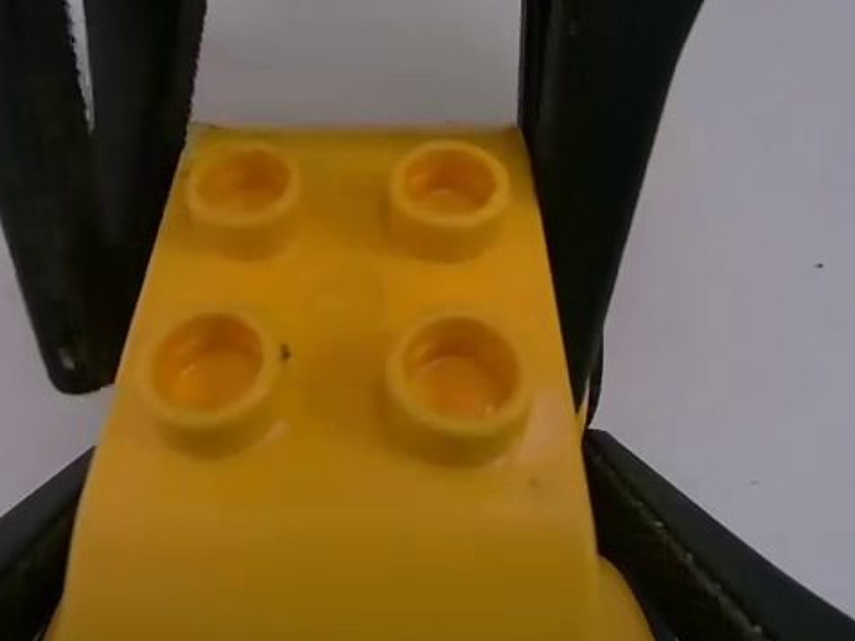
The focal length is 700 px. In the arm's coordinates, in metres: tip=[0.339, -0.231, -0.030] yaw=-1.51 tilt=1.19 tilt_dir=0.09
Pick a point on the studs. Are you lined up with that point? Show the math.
Studs: at (458, 377)
Spot straight below the gripper: (349, 476)
Offset right in the picture ≈ 0.013 m
Offset up in the picture ≈ -0.006 m (measured parallel to the ground, though from here the point appears above the landing spot)
Picture right, in the arm's axes = (cos(yaw), sin(yaw)) = (cos(-1.51), sin(-1.51)) = (0.061, -0.998)
Picture up, in the arm's axes = (-sin(yaw), cos(yaw)) = (0.998, 0.061)
Move = offset right · picture right + offset up · picture up = 0.013 · (0.061, -0.998) + (-0.006) · (0.998, 0.061) = (-0.005, -0.013) m
Target = tip + move = (0.339, -0.231) + (-0.005, -0.013) = (0.334, -0.244) m
Length of the move = √((-0.005)² + (-0.013)²) = 0.014 m
Lined up (within 0.02 m)? 0.014 < 0.02, so yes
